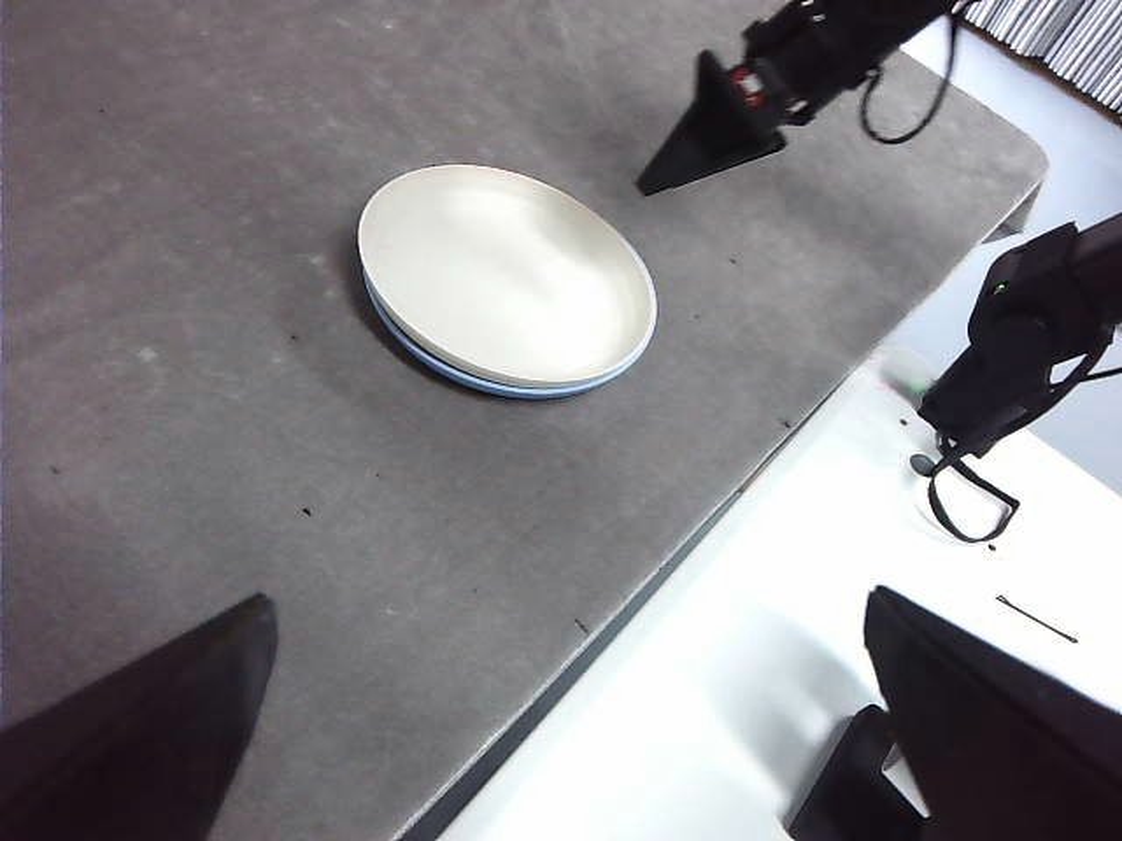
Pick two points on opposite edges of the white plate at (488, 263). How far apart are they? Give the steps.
Physical size ≈ 20.4 cm
Opposite edges: (366, 208), (644, 347)
Size in pixels = sqrt((644 - 366)^2 + (347 - 208)^2) = 311 px
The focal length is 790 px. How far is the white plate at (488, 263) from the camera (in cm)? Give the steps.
Distance from the camera = focal length * physical size / size in pixels = 790 * 20.4 / 311 = 51.8 cm
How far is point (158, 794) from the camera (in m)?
0.093
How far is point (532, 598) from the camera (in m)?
0.430
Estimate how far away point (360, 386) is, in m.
0.481
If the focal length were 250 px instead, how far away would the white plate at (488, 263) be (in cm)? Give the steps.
Distance from the camera = focal length * physical size / size in pixels = 250 * 20.4 / 311 = 16.4 cm
